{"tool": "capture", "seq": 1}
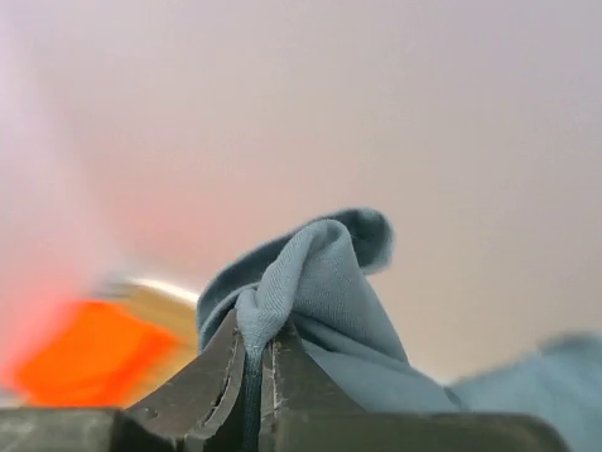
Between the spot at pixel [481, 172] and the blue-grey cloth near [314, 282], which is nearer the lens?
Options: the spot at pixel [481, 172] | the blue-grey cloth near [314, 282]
the blue-grey cloth near [314, 282]
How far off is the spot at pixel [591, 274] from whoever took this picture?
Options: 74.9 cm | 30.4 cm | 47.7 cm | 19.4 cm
47.7 cm
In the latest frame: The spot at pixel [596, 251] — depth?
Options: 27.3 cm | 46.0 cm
46.0 cm
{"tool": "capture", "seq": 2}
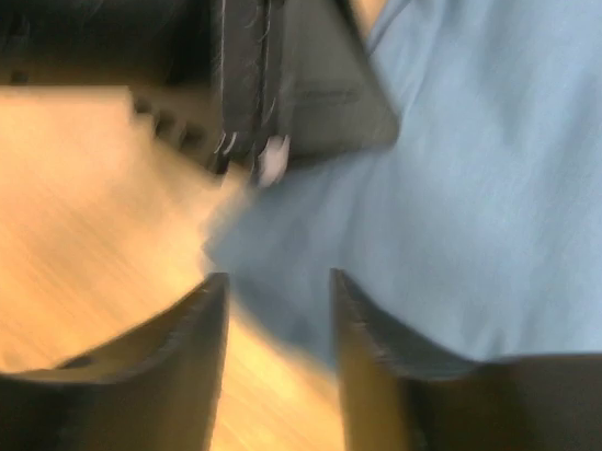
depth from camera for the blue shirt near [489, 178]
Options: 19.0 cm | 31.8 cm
19.0 cm
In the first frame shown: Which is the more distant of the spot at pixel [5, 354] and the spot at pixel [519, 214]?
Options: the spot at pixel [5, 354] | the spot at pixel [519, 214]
the spot at pixel [5, 354]
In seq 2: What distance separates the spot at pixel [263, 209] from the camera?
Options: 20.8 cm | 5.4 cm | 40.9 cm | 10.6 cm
20.8 cm
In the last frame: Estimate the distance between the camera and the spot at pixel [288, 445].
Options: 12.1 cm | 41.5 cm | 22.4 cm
22.4 cm
